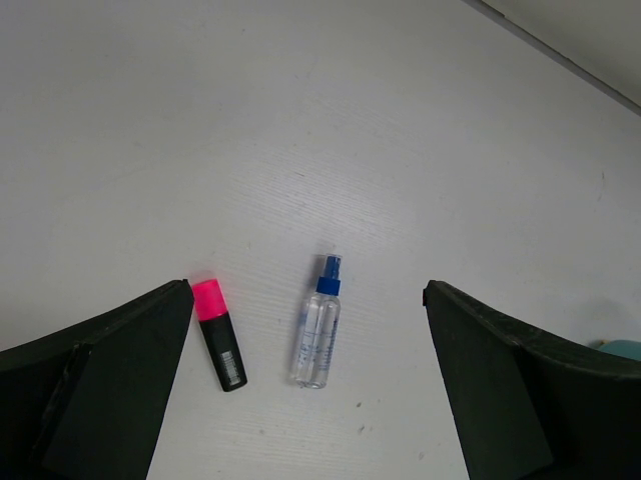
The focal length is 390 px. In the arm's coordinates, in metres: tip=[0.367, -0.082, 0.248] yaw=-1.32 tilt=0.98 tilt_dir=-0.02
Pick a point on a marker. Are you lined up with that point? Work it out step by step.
Marker: pixel (212, 312)
Where the gripper would land if lowered straight down: (225, 271)
Gap right in the image ≈ -0.013 m
Gap up in the image ≈ -0.037 m
Image right, in the arm's axes = (cos(yaw), sin(yaw)) = (cos(-1.32), sin(-1.32)) = (0.248, -0.969)
Image up, in the arm's axes = (-sin(yaw), cos(yaw)) = (0.969, 0.248)
Move = gap right * image right + gap up * image up = -0.013 * (0.248, -0.969) + (-0.037) * (0.969, 0.248) = (-0.039, 0.003) m
Target = tip + move = (0.367, -0.082) + (-0.039, 0.003) = (0.328, -0.079) m
Distance to move = sqrt((-0.039)^2 + 0.003^2) = 0.039 m
Lined up (within 0.02 m)? 0.039 >= 0.02, so no
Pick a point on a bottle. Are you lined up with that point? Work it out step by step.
Bottle: pixel (322, 309)
Where the gripper would land if lowered straight down: (225, 271)
Gap right in the image ≈ 0.091 m
Gap up in the image ≈ -0.039 m
Image right, in the arm's axes = (cos(yaw), sin(yaw)) = (cos(-1.32), sin(-1.32)) = (0.248, -0.969)
Image up, in the arm's axes = (-sin(yaw), cos(yaw)) = (0.969, 0.248)
Move = gap right * image right + gap up * image up = 0.091 * (0.248, -0.969) + (-0.039) * (0.969, 0.248) = (-0.015, -0.098) m
Target = tip + move = (0.367, -0.082) + (-0.015, -0.098) = (0.352, -0.180) m
Distance to move = sqrt((-0.015)^2 + (-0.098)^2) = 0.099 m
Lined up (within 0.02 m)? 0.099 >= 0.02, so no
